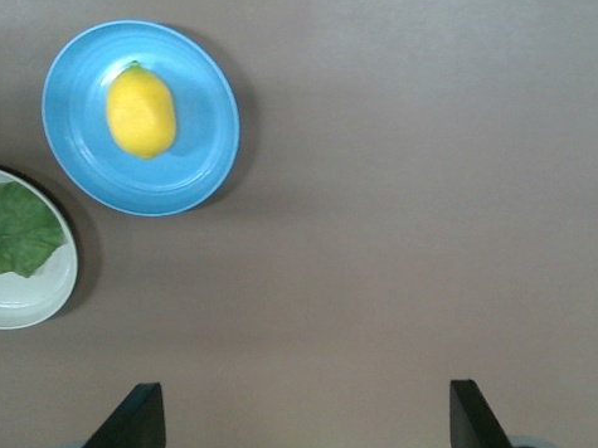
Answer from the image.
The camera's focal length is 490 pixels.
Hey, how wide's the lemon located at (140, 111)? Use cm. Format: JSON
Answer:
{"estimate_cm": 7.5}
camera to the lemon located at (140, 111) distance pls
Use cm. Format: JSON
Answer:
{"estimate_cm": 45.1}
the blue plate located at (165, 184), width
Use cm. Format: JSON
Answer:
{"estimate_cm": 19.8}
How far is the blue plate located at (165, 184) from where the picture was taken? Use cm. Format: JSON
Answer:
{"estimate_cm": 52.6}
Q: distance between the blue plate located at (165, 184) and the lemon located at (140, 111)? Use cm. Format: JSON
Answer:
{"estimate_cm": 9.9}
